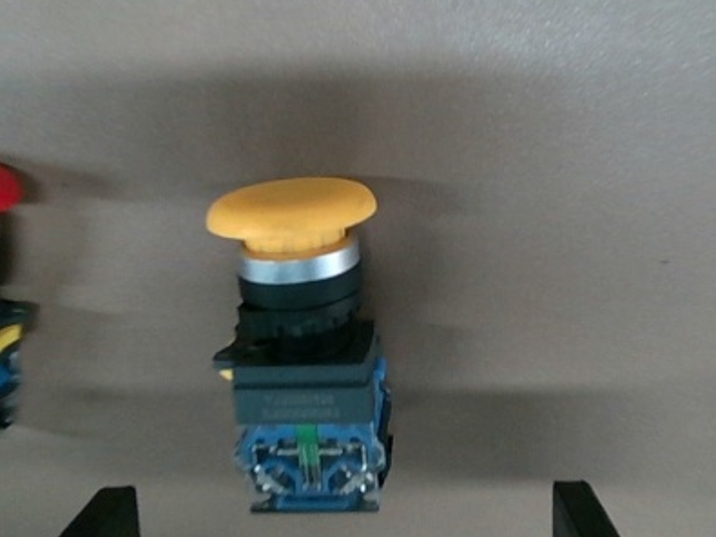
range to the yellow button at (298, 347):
17 centimetres
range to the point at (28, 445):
21 centimetres
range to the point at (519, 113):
17 centimetres
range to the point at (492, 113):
17 centimetres
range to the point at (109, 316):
20 centimetres
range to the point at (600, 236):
18 centimetres
